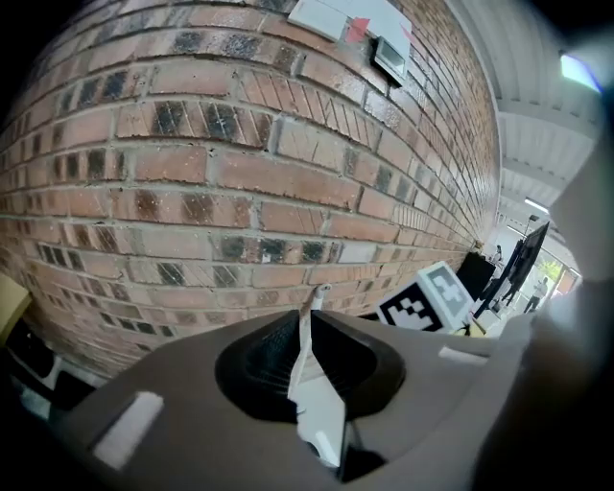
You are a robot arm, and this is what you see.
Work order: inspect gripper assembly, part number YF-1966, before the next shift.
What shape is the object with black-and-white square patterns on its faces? A cube
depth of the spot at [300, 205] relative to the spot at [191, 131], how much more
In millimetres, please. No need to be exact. 109
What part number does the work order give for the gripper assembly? YF-1966
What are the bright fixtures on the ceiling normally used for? They are used to light up the room.
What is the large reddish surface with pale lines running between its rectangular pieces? It is a brick wall.
